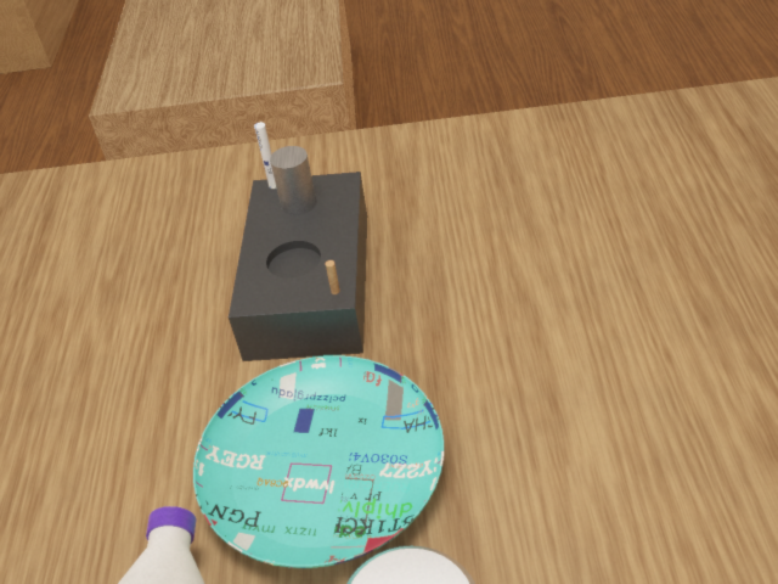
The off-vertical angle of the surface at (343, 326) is 0°.
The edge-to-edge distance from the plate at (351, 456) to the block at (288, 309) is 2cm.
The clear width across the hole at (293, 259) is 4cm.
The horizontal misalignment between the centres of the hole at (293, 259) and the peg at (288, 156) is 7cm.
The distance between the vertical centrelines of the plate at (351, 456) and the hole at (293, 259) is 17cm.
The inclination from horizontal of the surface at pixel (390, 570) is 0°.
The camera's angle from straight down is 46°.
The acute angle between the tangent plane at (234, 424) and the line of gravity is 59°.
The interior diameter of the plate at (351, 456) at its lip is 17cm.
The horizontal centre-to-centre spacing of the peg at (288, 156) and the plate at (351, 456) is 24cm.
